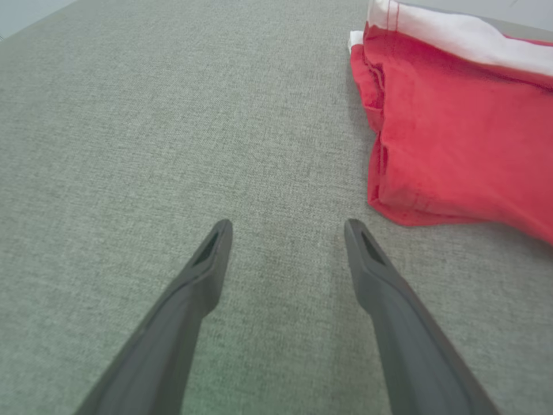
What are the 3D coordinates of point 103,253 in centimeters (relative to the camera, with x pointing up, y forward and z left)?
(-2.0, 11.9, 7.4)

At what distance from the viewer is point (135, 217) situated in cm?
12.7

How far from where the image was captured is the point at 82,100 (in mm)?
170

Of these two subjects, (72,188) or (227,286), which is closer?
(227,286)

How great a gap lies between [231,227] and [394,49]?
16.0 cm

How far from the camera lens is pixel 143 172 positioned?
13.9cm

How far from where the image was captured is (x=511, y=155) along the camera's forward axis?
0.455 ft

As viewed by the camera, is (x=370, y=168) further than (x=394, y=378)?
Yes

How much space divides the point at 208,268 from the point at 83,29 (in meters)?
0.268

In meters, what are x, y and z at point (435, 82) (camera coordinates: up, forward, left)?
(0.076, 0.166, -0.097)

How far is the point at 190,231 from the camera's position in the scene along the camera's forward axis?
123 mm

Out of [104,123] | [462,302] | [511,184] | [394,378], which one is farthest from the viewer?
[104,123]

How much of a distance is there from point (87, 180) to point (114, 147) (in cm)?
2.2

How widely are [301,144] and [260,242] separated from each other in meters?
0.059

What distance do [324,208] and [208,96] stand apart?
0.100 metres

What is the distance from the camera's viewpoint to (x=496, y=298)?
0.347ft

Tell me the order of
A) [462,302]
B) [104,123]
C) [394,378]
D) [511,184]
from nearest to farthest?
[394,378]
[462,302]
[511,184]
[104,123]

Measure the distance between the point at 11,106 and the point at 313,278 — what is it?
0.208 m

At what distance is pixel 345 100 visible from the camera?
166 millimetres

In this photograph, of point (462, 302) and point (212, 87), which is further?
point (212, 87)

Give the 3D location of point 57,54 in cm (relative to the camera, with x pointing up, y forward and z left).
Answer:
(11.4, 20.8, 16.3)

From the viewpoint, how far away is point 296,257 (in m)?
0.116

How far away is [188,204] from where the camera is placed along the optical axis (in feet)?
0.425
